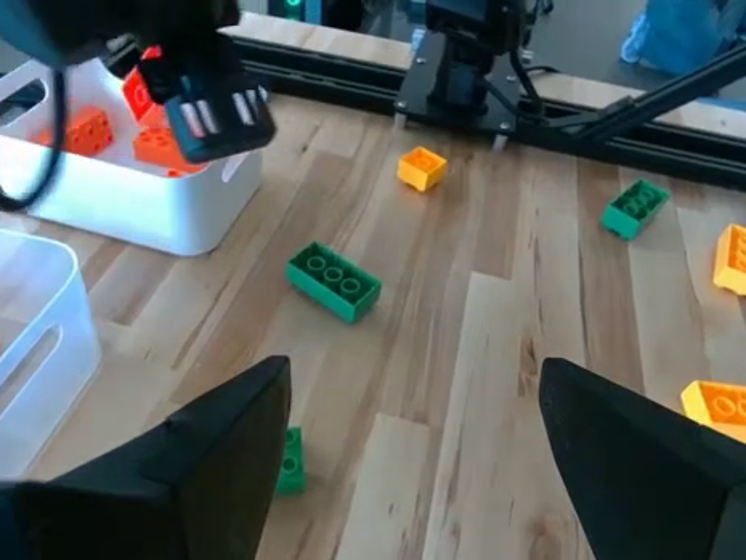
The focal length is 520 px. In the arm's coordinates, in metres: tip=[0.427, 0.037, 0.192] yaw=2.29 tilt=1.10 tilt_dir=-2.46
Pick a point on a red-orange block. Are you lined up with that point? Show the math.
Red-orange block: at (154, 143)
Spot straight below the gripper: below the picture
Error right in the picture ~ -0.193 m
Error up in the picture ~ 0.340 m
Picture right, in the arm's axes = (cos(yaw), sin(yaw)) = (cos(2.29), sin(2.29)) = (-0.659, 0.752)
Picture up, in the arm's axes = (-sin(yaw), cos(yaw)) = (-0.752, -0.659)
Move = error right * picture right + error up * picture up = -0.193 * (-0.659, 0.752) + 0.340 * (-0.752, -0.659) = (-0.128, -0.369) m
Target = tip + move = (0.427, 0.037) + (-0.128, -0.369) = (0.299, -0.332) m
Distance to move = sqrt((-0.128)**2 + (-0.369)**2) = 0.391 m
Lined up (within 0.02 m)? 0.391 >= 0.02, so no
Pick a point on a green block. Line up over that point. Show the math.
Green block: at (339, 286)
Spot straight below the gripper: below the picture
Error right in the picture ~ -0.024 m
Error up in the picture ~ 0.195 m
Picture right, in the arm's axes = (cos(yaw), sin(yaw)) = (cos(2.29), sin(2.29)) = (-0.659, 0.752)
Picture up, in the arm's axes = (-sin(yaw), cos(yaw)) = (-0.752, -0.659)
Move = error right * picture right + error up * picture up = -0.024 * (-0.659, 0.752) + 0.195 * (-0.752, -0.659) = (-0.131, -0.147) m
Target = tip + move = (0.427, 0.037) + (-0.131, -0.147) = (0.296, -0.110) m
Distance to move = sqrt((-0.131)**2 + (-0.147)**2) = 0.197 m
Lined up to begin with (within 0.02 m)? 0.197 >= 0.02, so no
